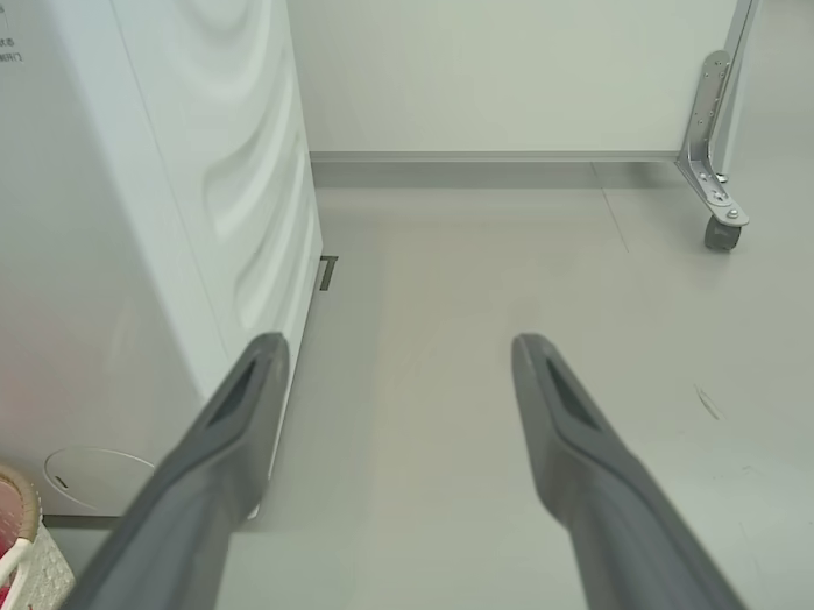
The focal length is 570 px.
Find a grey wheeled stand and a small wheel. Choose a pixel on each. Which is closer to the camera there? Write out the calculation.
Grey wheeled stand: pixel (695, 161), depth ≈ 89.4 cm
Small wheel: pixel (721, 236), depth ≈ 80.1 cm
Depths: 80.1 < 89.4
Closer: small wheel
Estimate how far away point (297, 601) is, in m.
0.49
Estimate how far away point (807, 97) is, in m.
1.26
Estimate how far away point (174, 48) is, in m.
0.36
